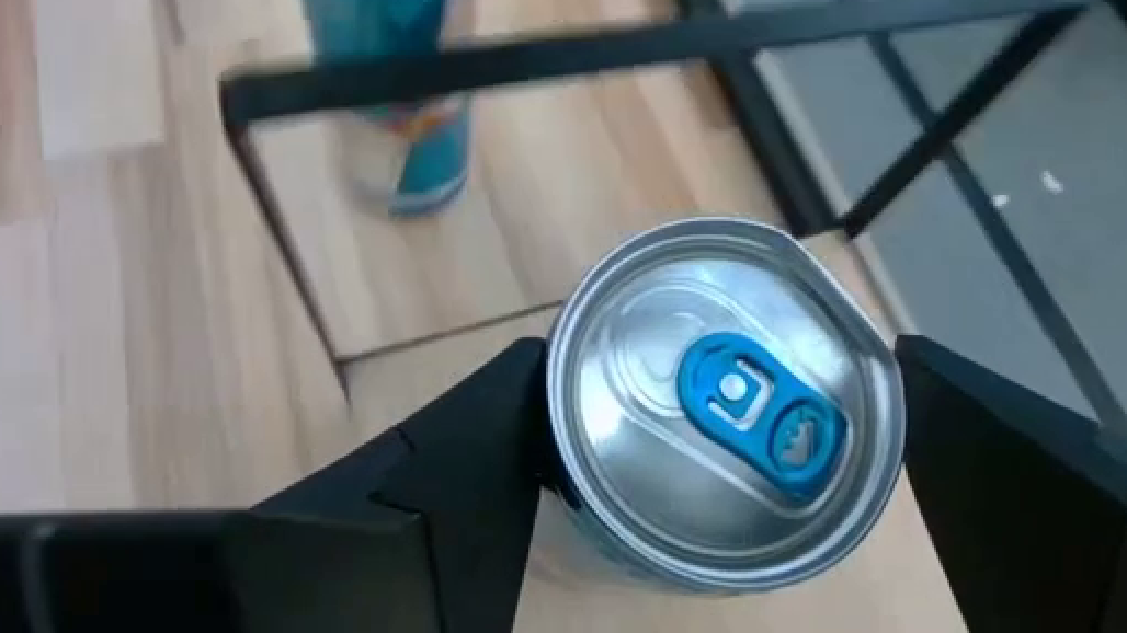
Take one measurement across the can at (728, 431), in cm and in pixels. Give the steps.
Actual size ~ 5.3 cm
Edges: (709, 220), (743, 591)
Size in the image = sqrt((743 - 709)**2 + (591 - 220)**2) = 373 px
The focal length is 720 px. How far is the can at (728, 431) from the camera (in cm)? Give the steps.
Depth = focal length * actual size / size in the image = 720 * 5.3 / 373 = 10.2 cm
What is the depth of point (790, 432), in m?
0.101
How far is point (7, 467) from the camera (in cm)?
22.9
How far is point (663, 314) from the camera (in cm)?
10.7
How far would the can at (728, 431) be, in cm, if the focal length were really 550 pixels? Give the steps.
Depth = focal length * actual size / size in the image = 550 * 5.3 / 373 = 7.8 cm
